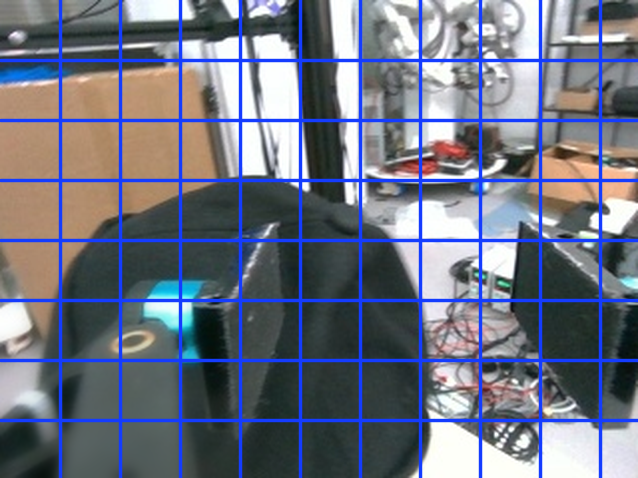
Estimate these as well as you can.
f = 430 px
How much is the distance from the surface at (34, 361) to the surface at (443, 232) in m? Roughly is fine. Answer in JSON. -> {"answer_m": 1.8}
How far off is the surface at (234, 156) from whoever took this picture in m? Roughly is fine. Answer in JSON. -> {"answer_m": 1.8}
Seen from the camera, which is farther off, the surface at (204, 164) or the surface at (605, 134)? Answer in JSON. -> {"answer": "surface at (605, 134)"}
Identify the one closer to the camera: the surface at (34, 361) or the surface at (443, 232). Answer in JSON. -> {"answer": "surface at (34, 361)"}
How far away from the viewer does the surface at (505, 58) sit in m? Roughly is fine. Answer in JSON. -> {"answer_m": 2.6}
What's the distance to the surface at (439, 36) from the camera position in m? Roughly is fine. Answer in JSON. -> {"answer_m": 2.5}
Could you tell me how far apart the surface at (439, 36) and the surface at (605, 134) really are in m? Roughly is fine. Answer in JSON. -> {"answer_m": 1.2}
